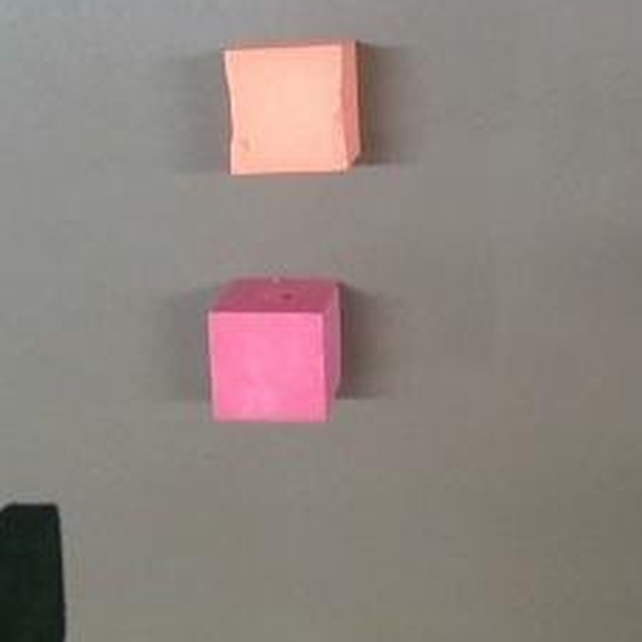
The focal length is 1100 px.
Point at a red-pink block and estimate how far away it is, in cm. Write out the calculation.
Location: (271, 328)
Edges: (274, 280), (274, 420)
Size in the image = 420 - 280 = 140 px
True size ≈ 7.6 cm
Distance from the camera = focal length · true size / size in the image = 1100 · 7.6 / 140 = 59.7 cm
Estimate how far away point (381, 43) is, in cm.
58.9
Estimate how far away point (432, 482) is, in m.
0.631
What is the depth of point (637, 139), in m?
0.594
